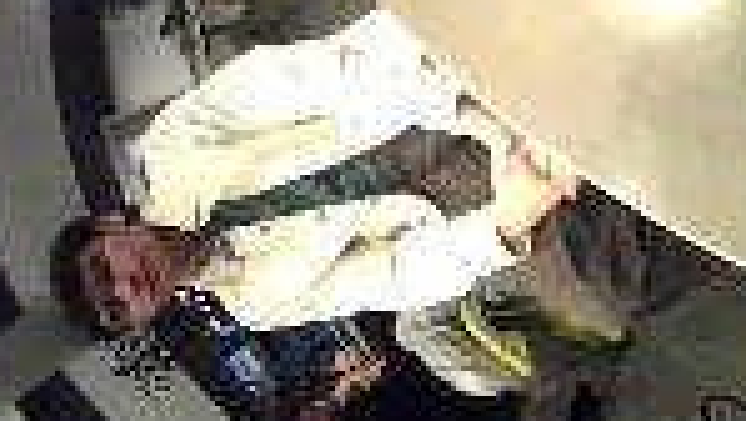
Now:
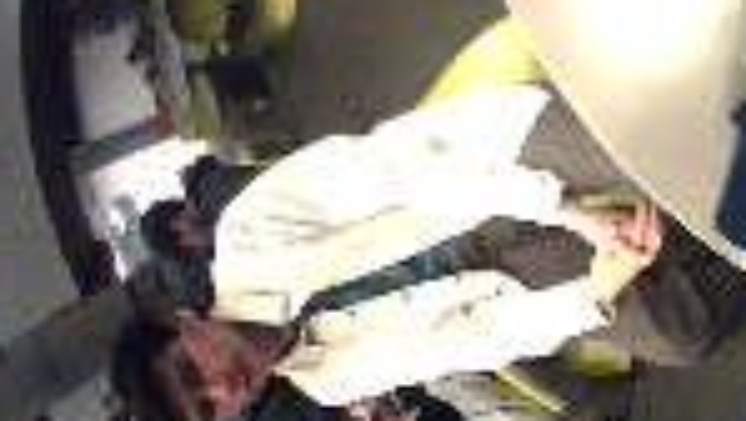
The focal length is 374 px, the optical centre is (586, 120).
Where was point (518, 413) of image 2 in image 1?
[482, 373]
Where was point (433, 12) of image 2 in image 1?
out of view
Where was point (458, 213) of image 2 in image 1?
[364, 123]
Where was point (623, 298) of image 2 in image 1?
[540, 233]
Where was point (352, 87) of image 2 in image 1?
hidden
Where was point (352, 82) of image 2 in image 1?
hidden
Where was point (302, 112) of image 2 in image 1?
hidden
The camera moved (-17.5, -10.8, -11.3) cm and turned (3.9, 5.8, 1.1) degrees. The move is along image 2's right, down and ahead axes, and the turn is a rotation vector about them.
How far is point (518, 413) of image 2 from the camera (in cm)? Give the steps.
Match in image 1: (482, 373)
Lens distortion: too large to triangulate
Estimated depth: about 100.9 cm
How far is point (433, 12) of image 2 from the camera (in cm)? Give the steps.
Match in image 1: out of view, so can't triangulate
Estimated depth: about 138.5 cm
